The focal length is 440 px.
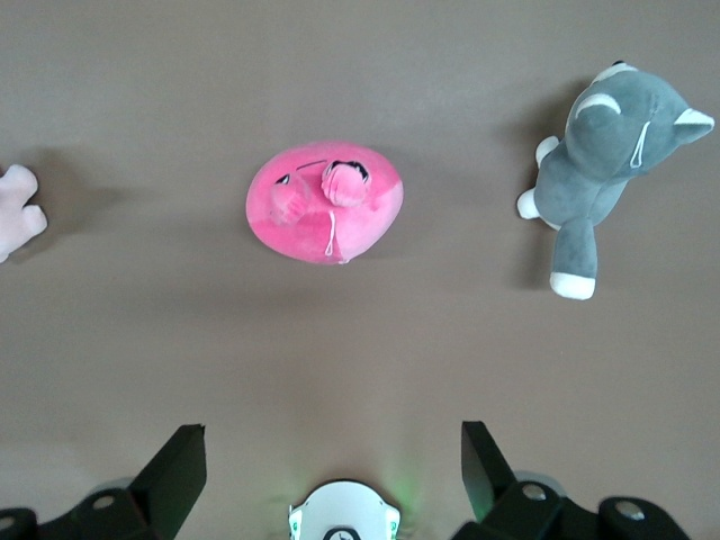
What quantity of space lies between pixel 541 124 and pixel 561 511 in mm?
580

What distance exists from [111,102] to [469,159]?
485mm

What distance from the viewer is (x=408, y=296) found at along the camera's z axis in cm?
64.9

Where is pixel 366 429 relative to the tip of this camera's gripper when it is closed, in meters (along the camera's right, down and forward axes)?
(0.017, 0.197, 0.546)

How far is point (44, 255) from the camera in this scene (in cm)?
62.7

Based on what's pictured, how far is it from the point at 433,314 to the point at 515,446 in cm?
27.9

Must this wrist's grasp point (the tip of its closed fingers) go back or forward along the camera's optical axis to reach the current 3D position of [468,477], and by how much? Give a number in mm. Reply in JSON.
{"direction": "back", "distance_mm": 25}

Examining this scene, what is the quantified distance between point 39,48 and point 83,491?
27.18 inches

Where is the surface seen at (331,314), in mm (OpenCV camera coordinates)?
(-47, 64, 656)

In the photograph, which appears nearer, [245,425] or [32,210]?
[32,210]

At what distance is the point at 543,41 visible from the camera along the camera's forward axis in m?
0.56

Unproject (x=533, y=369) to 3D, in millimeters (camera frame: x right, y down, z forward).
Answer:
(270, 154, 684)

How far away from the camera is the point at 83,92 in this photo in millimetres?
568

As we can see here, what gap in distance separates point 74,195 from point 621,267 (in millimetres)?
792

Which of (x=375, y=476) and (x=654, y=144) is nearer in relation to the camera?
(x=654, y=144)

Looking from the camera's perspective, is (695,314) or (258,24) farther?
(695,314)

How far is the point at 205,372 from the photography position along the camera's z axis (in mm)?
680

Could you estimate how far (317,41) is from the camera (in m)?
0.55

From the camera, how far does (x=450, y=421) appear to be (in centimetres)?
70.8

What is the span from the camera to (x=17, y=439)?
71.0 cm

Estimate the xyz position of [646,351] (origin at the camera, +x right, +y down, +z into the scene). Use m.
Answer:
(0.444, 0.125, 0.675)

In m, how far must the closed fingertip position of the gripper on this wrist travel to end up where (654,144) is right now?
0.47

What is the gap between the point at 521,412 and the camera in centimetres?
70.5

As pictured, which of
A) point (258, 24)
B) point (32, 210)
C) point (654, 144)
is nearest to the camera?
point (654, 144)

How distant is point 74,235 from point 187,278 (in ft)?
0.55

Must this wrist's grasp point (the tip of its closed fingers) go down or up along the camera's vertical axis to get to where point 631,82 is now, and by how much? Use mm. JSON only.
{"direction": "up", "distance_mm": 254}

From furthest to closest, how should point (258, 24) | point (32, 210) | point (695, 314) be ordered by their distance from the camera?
point (695, 314) > point (32, 210) > point (258, 24)
